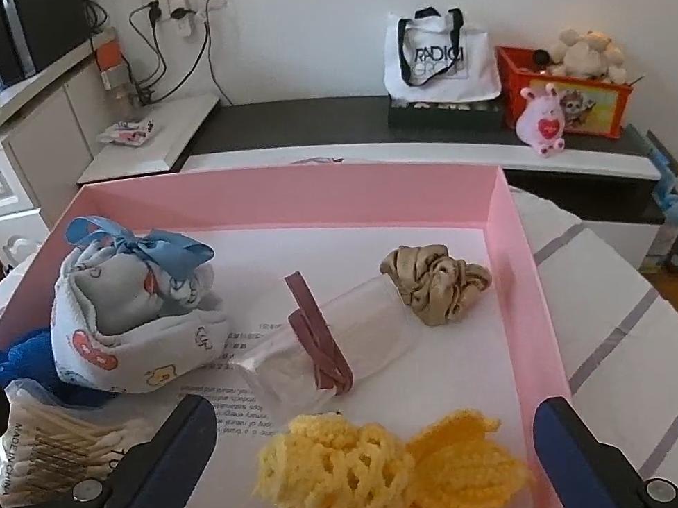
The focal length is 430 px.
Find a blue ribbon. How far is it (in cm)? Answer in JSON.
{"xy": [182, 253], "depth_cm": 18.6}
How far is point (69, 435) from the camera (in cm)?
14.3
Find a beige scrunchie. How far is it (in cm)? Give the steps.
Location: (436, 282)
Edges: (400, 246), (467, 307)
Apparent size = √((467 - 400)² + (307 - 246)²) = 91 px
Physical size ≈ 4.8 cm
Depth = focal length · physical size / apparent size = 430 · 4.8 / 91 = 22.7 cm
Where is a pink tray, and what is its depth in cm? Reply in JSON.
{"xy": [523, 282], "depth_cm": 20.4}
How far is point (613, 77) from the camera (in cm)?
91.2
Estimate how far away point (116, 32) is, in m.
0.987
